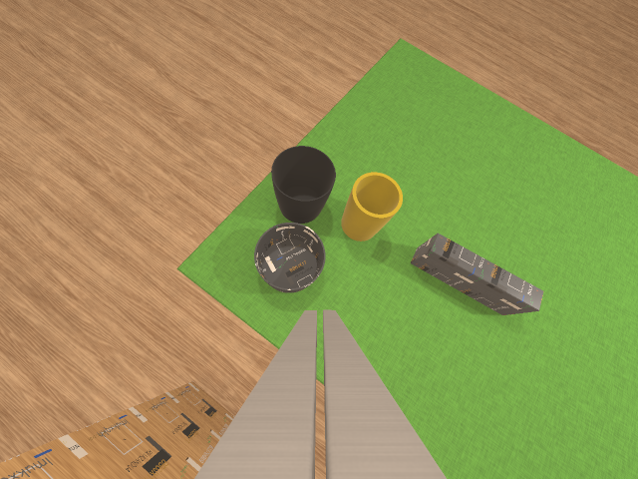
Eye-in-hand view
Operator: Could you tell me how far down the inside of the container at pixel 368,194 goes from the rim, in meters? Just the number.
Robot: 0.092
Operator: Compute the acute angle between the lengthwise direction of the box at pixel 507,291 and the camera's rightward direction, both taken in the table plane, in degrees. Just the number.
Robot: 30
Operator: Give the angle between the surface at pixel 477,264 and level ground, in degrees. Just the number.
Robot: 0
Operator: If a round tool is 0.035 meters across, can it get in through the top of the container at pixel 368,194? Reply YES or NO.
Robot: YES
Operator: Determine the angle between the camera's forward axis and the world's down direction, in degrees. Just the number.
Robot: 21
